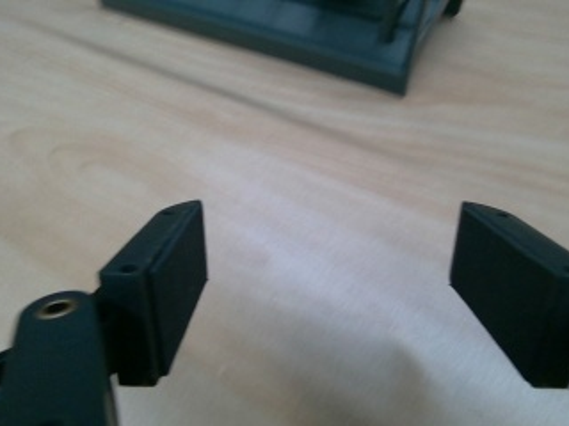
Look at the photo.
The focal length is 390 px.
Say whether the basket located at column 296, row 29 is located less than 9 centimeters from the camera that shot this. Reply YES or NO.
NO
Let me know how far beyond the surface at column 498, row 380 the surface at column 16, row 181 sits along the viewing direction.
approximately 6.6 centimeters
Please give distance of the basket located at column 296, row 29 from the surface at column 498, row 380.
approximately 19.1 centimeters
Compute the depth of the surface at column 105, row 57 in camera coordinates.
approximately 23.8 centimeters
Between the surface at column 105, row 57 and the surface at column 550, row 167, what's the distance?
approximately 24.7 centimeters
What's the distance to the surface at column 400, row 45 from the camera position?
approximately 19.2 centimeters
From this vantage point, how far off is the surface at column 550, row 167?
approximately 16.1 centimeters
